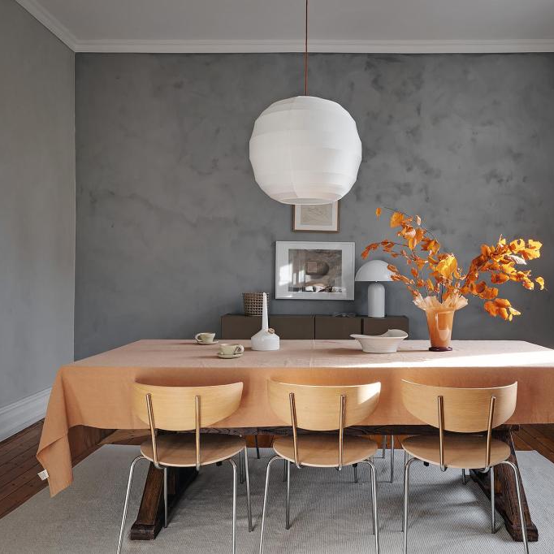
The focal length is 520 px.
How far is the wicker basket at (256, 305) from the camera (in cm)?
467.6
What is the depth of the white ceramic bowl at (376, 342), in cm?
285.2
